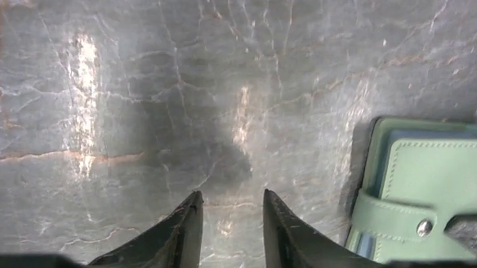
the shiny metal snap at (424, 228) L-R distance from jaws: Right 0.107 m
